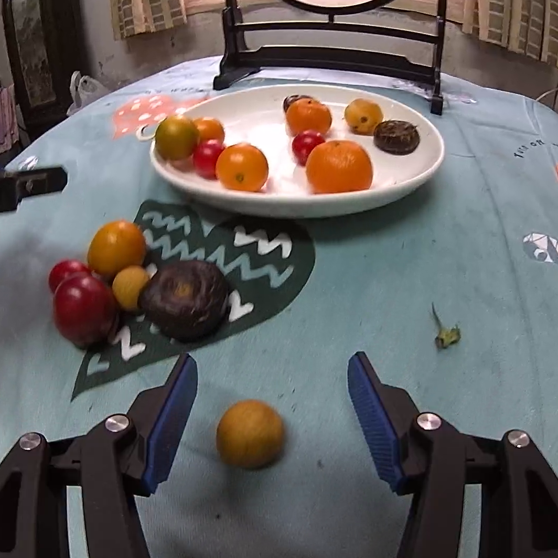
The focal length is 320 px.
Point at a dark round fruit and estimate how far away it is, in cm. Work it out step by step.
Position in the image: (184, 300)
Endpoints: (158, 329), (219, 268)
Apparent size = √((219 - 158)² + (329 - 268)²) = 86 px
Real size ≈ 4.5 cm
Depth = focal length × real size / apparent size = 320 × 4.5 / 86 = 16.7 cm
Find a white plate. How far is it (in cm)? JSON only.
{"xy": [429, 167], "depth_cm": 21.0}
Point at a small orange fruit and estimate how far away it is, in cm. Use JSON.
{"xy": [249, 434], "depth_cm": 10.9}
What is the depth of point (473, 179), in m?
0.240
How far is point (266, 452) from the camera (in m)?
0.109
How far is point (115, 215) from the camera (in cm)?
24.1
